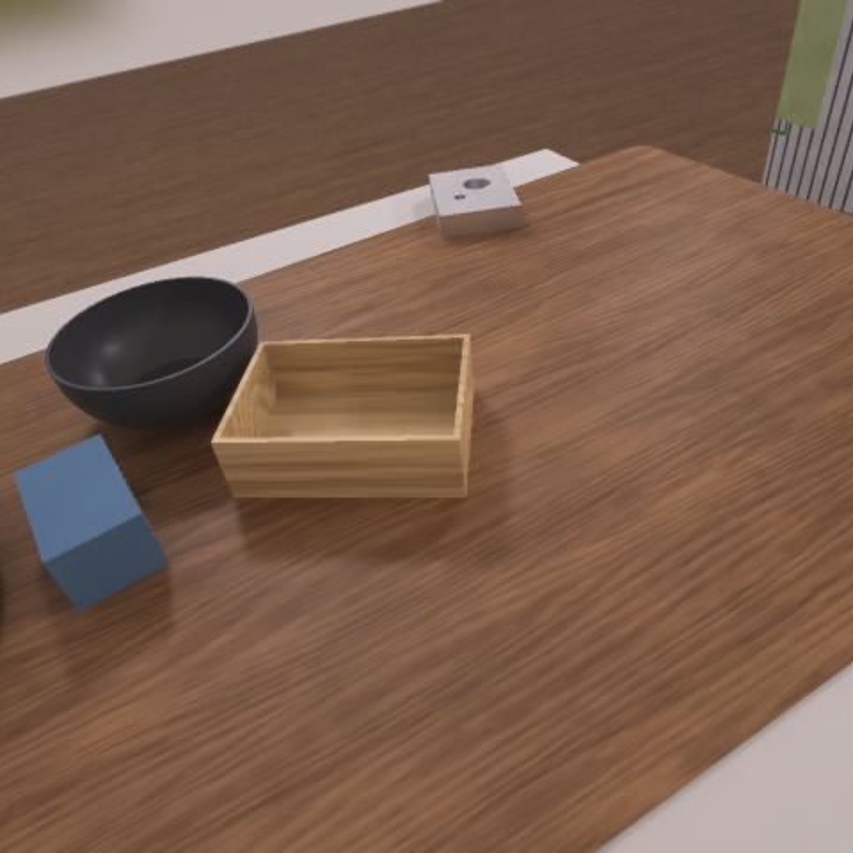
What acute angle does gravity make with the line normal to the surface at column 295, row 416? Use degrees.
approx. 0°

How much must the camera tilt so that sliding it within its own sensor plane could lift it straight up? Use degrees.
approx. 41°

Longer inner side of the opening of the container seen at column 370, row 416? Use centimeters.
approx. 8.8 cm

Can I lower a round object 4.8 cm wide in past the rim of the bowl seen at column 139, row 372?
yes

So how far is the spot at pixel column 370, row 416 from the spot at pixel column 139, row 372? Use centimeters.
approx. 12.9 cm

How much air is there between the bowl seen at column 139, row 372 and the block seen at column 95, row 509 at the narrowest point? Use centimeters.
approx. 1.5 cm

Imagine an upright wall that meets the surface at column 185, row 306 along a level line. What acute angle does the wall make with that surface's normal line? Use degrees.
approx. 74°

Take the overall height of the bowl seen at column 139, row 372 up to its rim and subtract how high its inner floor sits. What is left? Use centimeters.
approx. 3.5 cm

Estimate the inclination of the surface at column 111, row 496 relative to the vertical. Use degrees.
approx. 90°

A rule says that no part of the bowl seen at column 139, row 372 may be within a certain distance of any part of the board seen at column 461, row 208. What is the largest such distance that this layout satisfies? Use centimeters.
approx. 14.5 cm

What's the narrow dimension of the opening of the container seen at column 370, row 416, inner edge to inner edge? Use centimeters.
approx. 6.1 cm

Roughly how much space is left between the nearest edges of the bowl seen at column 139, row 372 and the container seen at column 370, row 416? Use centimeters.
approx. 0.5 cm

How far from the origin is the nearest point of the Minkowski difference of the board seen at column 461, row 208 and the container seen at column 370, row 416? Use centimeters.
approx. 15.3 cm

